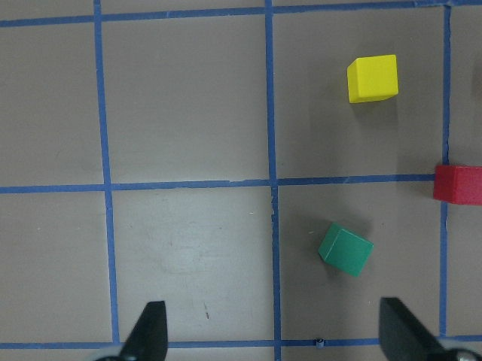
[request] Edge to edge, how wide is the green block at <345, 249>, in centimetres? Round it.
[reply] Around 6 centimetres across.
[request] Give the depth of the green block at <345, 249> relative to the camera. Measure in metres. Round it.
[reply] It's about 0.45 metres away.
